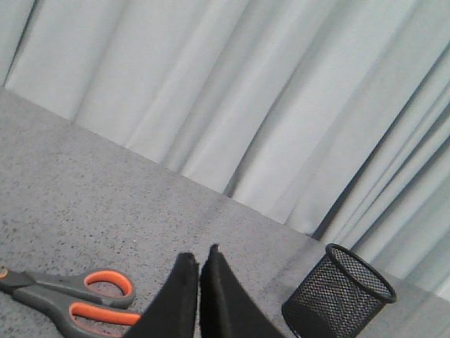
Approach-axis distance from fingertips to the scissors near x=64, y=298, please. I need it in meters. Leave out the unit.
0.132
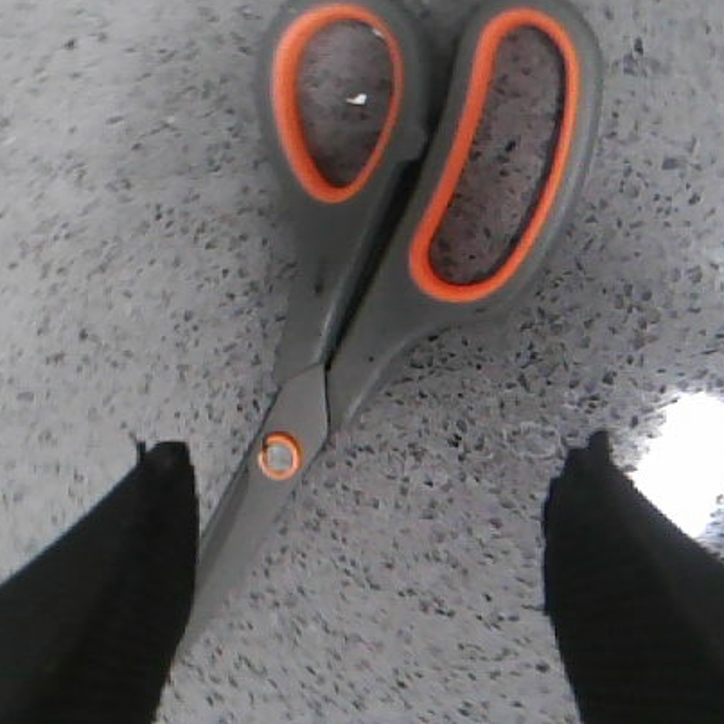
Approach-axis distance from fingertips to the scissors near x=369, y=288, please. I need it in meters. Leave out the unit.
0.088
